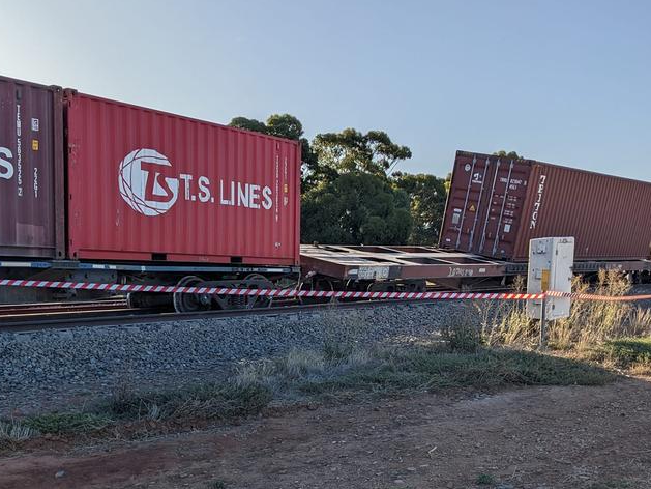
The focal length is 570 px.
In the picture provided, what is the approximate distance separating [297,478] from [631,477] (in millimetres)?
2099

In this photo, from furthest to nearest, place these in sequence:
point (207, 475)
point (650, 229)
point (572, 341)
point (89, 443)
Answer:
1. point (650, 229)
2. point (572, 341)
3. point (89, 443)
4. point (207, 475)

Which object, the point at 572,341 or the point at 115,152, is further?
the point at 115,152

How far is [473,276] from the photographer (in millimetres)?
14574

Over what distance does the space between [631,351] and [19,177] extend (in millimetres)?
9196

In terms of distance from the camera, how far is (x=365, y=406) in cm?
522

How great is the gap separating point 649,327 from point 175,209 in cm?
876

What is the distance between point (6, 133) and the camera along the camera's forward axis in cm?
875

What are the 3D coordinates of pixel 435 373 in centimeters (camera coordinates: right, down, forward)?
(120, 140, 619)

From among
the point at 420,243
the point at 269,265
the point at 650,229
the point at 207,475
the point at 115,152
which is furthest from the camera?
the point at 420,243

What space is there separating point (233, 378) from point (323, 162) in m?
27.9

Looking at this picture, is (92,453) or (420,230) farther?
(420,230)

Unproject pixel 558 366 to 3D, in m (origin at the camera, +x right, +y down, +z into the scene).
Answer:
(2.70, 1.41, 6.58)

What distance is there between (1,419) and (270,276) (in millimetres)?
8211

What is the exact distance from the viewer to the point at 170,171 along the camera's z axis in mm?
10698

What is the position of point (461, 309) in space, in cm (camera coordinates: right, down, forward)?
(285, 136, 1194)

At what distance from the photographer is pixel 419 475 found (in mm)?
3588

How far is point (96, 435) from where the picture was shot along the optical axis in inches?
174

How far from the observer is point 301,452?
4031 mm

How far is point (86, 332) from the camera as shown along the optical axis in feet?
26.7

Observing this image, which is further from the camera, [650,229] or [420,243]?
[420,243]

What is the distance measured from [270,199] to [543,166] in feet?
27.2

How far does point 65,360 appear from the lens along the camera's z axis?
696cm
